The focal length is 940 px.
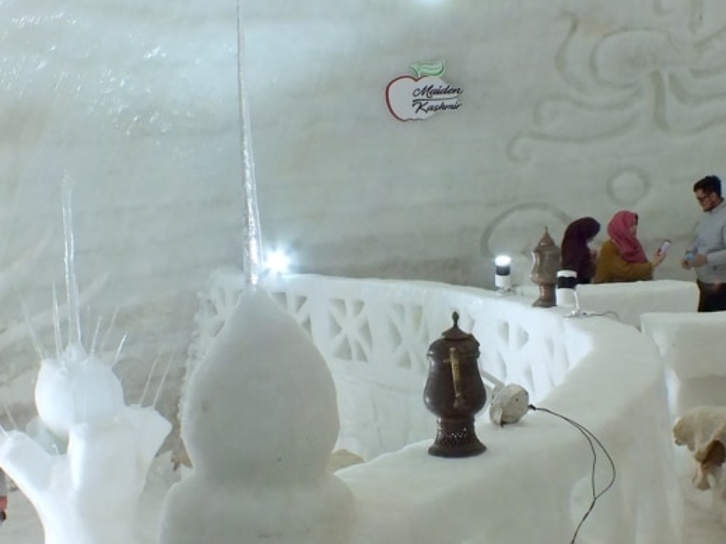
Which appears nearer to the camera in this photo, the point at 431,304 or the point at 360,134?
the point at 431,304

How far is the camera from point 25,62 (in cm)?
681

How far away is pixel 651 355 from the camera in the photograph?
3013 mm

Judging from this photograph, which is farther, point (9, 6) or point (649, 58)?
point (649, 58)

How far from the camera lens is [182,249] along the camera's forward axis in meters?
8.61

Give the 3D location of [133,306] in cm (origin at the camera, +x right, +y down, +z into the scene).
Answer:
(-200, 31, 850)

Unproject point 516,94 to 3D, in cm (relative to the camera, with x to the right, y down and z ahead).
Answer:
(146, -168, 878)

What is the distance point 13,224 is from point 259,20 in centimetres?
258

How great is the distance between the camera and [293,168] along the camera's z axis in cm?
891

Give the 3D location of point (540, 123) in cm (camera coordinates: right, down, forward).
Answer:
(169, -141, 880)

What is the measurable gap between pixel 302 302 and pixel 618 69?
3716mm

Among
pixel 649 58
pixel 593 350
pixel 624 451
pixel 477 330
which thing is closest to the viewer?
pixel 624 451

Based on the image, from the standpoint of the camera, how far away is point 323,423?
133cm

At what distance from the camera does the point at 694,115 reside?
27.8 ft

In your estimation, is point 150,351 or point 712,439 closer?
point 712,439

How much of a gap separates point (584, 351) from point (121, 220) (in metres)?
5.55

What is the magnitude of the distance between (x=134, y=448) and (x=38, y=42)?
310 centimetres

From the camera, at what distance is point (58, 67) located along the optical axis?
7046mm

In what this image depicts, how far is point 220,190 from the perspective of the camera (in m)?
8.69

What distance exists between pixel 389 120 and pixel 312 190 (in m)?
0.98

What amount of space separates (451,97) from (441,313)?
354cm

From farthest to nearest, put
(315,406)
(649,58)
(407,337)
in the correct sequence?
1. (649,58)
2. (407,337)
3. (315,406)

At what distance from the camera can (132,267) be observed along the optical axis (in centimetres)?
837
